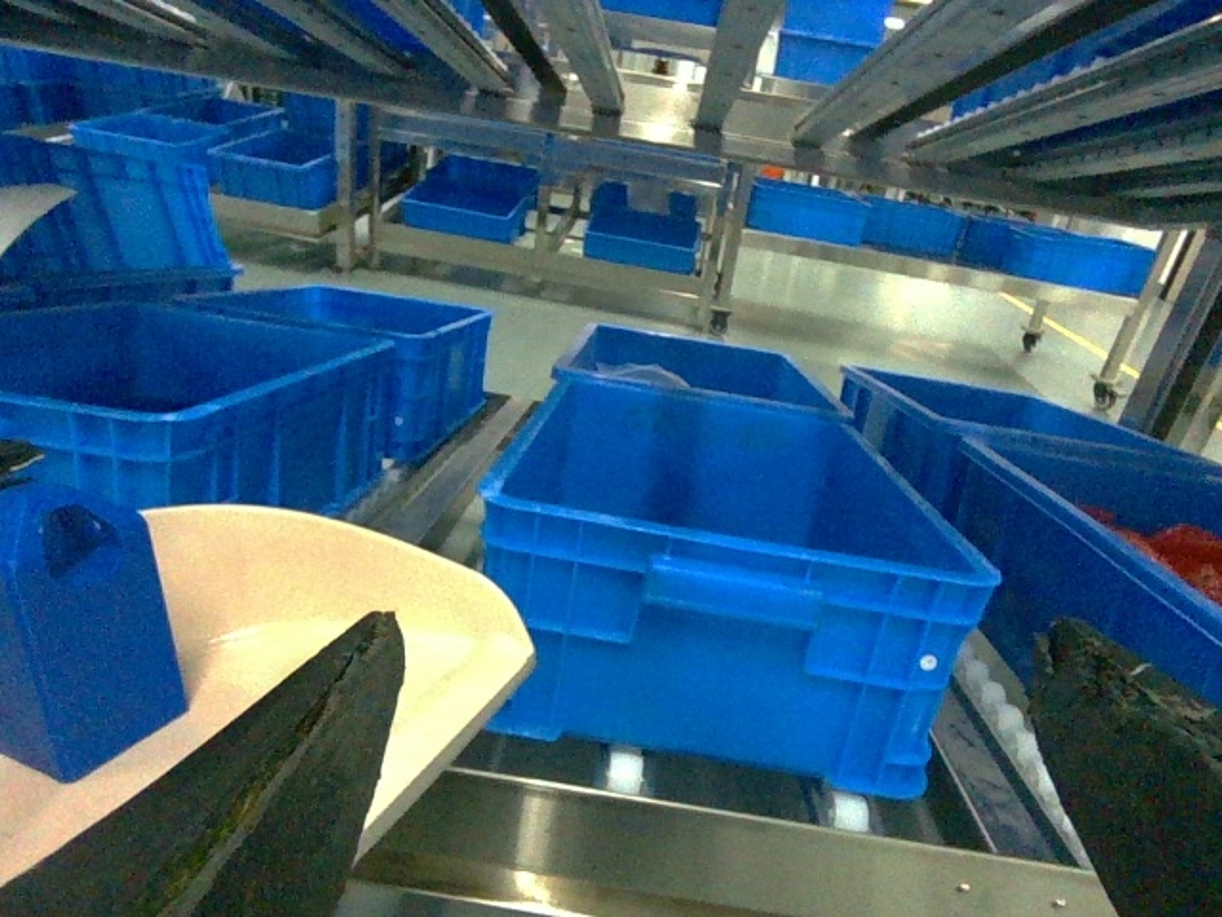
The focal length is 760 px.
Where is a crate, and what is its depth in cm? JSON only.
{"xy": [736, 591], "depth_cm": 42.7}
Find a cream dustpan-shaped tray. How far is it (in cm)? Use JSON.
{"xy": [264, 583], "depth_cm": 34.1}
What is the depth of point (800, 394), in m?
1.097
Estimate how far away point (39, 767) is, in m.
0.252
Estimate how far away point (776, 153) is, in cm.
108.7
